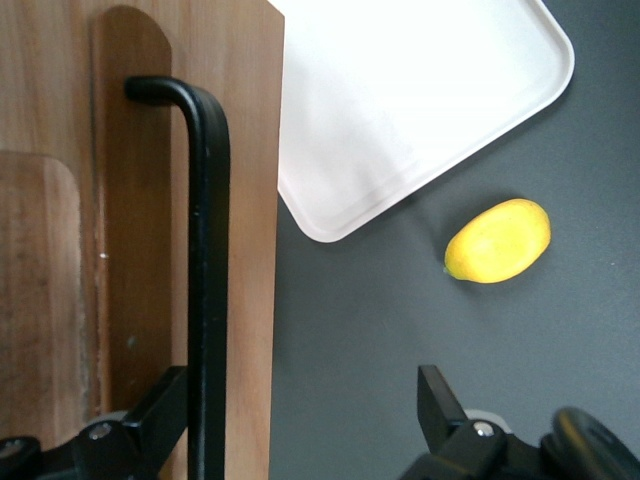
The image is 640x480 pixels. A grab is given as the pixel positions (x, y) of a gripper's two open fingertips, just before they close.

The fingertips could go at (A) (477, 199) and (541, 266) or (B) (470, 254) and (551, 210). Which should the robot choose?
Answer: A

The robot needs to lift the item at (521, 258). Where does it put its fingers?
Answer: [[464, 208], [524, 279]]

